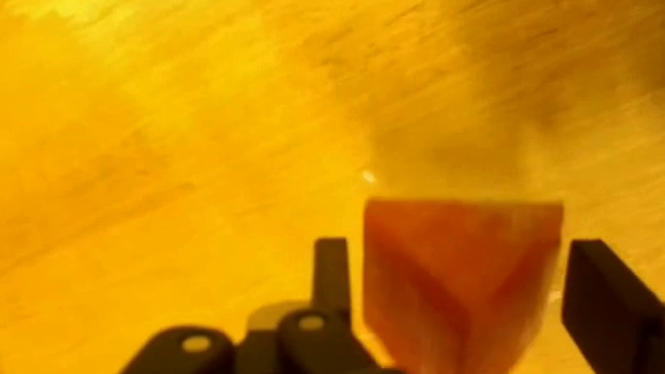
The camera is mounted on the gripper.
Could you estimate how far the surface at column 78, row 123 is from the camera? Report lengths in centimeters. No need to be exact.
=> 26 cm
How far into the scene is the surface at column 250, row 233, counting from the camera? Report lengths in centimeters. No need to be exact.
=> 27 cm
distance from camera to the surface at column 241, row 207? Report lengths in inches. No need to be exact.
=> 10 in
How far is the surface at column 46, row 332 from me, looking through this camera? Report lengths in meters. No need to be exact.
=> 0.32 m
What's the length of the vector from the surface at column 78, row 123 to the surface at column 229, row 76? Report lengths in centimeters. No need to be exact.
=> 6 cm
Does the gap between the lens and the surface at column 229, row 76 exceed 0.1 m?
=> yep
